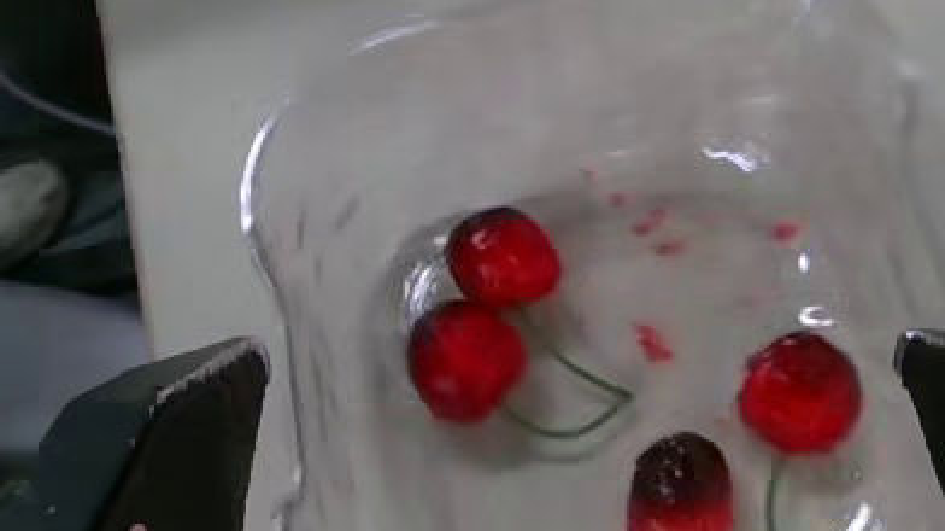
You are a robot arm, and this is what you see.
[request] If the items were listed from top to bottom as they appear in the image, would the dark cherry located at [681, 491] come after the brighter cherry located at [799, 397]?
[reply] yes
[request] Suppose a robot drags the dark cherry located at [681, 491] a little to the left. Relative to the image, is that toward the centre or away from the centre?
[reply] toward the centre
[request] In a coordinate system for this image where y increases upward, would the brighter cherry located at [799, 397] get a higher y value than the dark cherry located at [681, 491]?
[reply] yes
